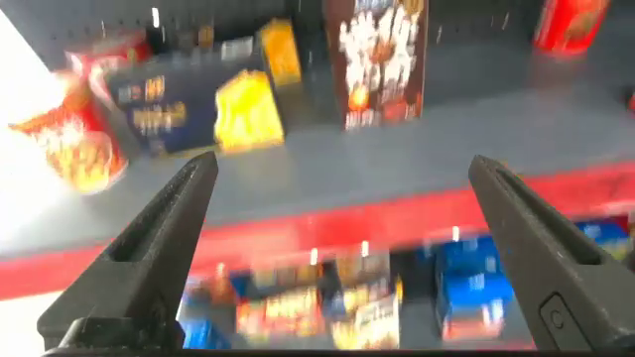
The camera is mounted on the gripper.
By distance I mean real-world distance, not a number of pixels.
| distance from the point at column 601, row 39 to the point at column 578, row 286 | 521 mm |
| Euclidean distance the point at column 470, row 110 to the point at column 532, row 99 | 69 mm |
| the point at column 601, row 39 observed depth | 425 mm |
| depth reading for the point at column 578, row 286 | 68 mm |
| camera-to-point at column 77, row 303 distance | 64 mm |
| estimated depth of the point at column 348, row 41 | 296 mm |
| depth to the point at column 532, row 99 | 356 mm |
